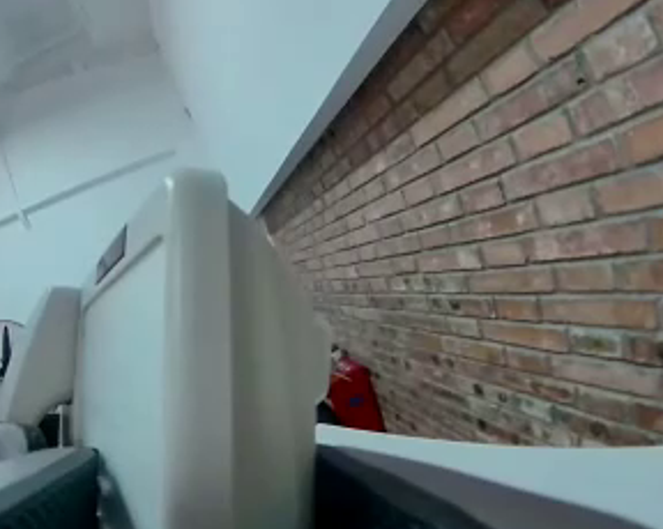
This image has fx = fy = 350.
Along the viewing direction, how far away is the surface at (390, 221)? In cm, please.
Close to 104.0cm.
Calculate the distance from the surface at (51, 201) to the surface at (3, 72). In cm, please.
Around 113.4cm.
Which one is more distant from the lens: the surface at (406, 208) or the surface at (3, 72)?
The surface at (3, 72) sits farther back.
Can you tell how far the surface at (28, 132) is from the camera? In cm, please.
Roughly 180.0cm.
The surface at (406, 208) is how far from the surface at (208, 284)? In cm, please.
About 92.6cm apart.
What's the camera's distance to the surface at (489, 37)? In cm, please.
The depth is 54.7cm.
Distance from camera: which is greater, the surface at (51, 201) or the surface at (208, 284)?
The surface at (51, 201), it's more distant.
